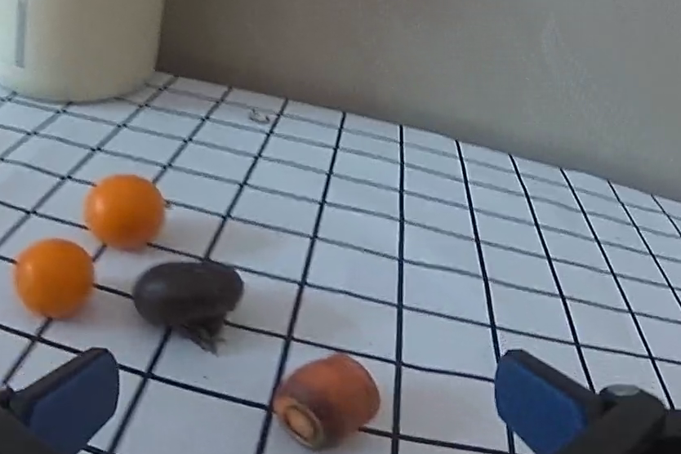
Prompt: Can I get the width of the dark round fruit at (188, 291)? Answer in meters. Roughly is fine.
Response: 0.04 meters

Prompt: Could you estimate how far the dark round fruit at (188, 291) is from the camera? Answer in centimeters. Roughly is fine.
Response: I'd say 23 centimeters.

